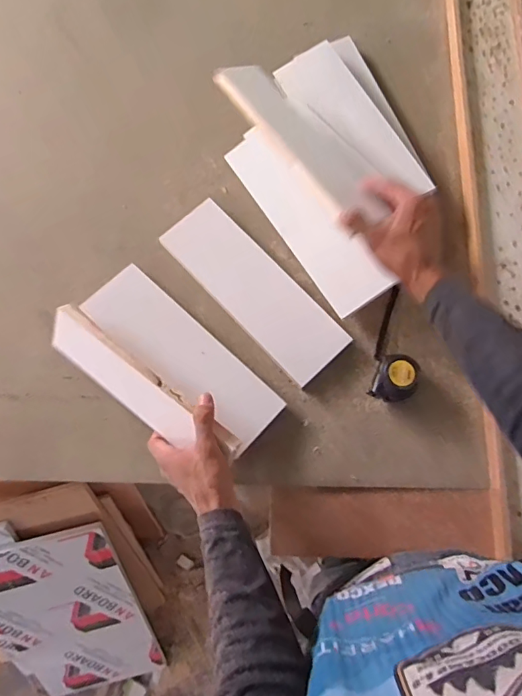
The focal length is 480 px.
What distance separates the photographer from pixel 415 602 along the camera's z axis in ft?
1.468

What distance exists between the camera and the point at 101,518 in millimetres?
1050

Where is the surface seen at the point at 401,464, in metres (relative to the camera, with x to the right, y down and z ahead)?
(0.189, 0.158, 0.650)

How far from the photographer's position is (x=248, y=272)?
2.278ft

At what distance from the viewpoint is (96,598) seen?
1.111 metres

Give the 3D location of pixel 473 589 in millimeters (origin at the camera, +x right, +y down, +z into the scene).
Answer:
(205, 233, 463)

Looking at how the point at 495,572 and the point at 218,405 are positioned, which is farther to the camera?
the point at 218,405

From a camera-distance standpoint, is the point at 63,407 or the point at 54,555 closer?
the point at 63,407

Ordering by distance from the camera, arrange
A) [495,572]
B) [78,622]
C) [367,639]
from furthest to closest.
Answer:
[78,622], [495,572], [367,639]

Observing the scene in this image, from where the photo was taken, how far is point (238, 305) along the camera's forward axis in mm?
690

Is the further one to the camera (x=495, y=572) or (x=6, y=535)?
(x=6, y=535)

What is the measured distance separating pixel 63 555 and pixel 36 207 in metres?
0.741

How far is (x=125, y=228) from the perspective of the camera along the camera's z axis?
728mm

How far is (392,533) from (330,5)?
0.863m

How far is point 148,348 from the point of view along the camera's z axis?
2.176ft

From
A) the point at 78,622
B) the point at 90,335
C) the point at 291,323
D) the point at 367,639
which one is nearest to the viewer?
the point at 367,639

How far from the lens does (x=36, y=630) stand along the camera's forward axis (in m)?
1.125

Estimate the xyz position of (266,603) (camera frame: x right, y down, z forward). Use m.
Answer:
(0.006, 0.256, 0.482)

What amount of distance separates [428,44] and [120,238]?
0.606m

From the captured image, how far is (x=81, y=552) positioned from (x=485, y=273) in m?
0.976

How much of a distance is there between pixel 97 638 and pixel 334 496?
895mm

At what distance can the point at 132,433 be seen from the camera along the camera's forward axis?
0.653m

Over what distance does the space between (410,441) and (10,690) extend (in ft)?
4.219
